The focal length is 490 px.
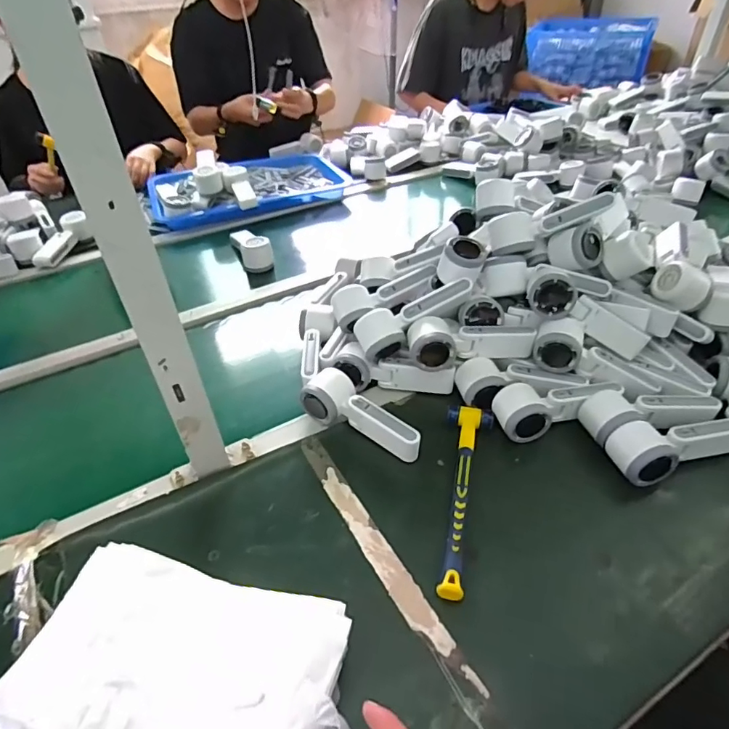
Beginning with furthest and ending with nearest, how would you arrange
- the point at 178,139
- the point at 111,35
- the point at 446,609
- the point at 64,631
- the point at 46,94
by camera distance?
the point at 111,35 → the point at 178,139 → the point at 446,609 → the point at 64,631 → the point at 46,94

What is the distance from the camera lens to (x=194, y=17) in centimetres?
147.8

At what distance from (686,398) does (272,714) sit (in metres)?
0.571

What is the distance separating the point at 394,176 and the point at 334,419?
36.38 inches

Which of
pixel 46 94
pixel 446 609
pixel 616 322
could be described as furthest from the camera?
pixel 616 322

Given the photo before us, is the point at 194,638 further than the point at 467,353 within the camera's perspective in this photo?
No

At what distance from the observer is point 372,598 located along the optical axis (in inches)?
18.64

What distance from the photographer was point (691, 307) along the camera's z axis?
66.9 cm

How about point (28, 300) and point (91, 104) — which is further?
point (28, 300)

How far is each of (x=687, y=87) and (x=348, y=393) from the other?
4.867 ft

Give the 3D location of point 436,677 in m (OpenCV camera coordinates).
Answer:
(0.062, 0.268, 0.423)

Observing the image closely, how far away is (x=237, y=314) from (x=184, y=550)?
1.464 feet

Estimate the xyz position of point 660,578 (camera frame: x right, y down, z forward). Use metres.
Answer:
(0.287, 0.207, 0.478)

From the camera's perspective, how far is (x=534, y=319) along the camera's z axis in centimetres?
66.2

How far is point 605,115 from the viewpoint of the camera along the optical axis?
1.495 metres

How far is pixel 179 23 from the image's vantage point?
4.884ft

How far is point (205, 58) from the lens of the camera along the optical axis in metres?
1.544

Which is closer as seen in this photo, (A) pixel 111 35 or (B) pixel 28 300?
(B) pixel 28 300

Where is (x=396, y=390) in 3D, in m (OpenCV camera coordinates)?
(0.045, 0.036, 0.690)

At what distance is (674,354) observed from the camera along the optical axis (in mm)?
670

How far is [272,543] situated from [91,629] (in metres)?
0.177

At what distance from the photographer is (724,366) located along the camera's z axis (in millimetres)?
631

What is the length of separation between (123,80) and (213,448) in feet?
4.130
